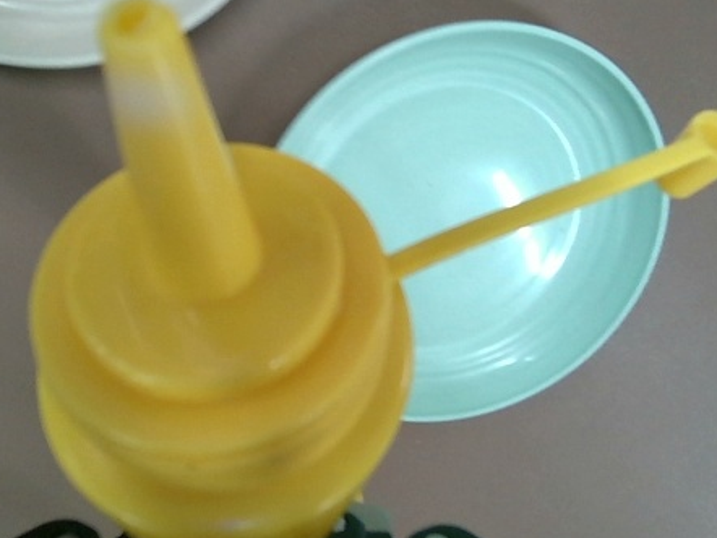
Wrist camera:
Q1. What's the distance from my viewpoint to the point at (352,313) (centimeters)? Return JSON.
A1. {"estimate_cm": 11.2}

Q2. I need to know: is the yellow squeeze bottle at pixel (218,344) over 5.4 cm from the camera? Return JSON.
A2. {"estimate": true}

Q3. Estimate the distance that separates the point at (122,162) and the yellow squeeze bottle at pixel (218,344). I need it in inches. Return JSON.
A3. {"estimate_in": 7.4}

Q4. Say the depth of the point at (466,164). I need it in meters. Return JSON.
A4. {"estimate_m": 0.296}

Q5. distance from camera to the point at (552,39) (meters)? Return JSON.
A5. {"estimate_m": 0.255}

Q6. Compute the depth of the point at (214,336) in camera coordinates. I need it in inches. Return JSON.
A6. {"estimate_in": 4.2}

